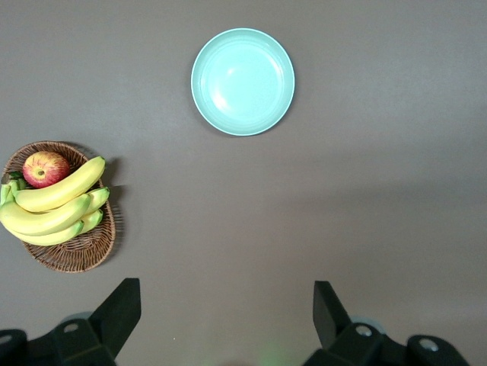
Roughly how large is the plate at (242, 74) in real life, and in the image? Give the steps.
Physical span ≈ 19.7 cm
Edge pixels: (242, 28), (242, 135)
Apparent span = 135 − 28 = 107 px
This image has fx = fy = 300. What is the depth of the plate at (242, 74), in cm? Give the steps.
Depth = focal length × physical span ÷ apparent span = 300 × 19.7 ÷ 107 = 55.2 cm
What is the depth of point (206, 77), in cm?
57.6
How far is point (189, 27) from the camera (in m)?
0.567
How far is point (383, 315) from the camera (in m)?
0.677
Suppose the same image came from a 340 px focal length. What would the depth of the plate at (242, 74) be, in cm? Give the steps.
Depth = focal length × physical span ÷ apparent span = 340 × 19.7 ÷ 107 = 62.6 cm
